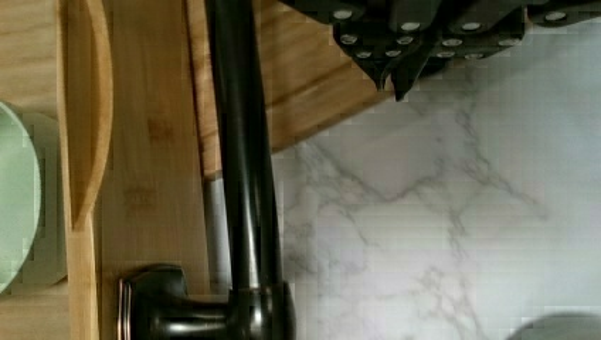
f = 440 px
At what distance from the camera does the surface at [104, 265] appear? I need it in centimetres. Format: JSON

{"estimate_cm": 16.6}

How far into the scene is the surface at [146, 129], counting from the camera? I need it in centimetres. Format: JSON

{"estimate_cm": 20.6}

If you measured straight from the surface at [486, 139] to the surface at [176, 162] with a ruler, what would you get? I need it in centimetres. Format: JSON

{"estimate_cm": 16.9}

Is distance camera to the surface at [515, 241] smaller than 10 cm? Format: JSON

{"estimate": false}

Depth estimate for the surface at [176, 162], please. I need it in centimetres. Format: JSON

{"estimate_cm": 22.8}

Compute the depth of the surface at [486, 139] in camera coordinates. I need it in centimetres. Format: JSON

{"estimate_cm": 24.4}

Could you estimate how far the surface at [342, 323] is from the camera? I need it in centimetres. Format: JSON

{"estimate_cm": 25.2}

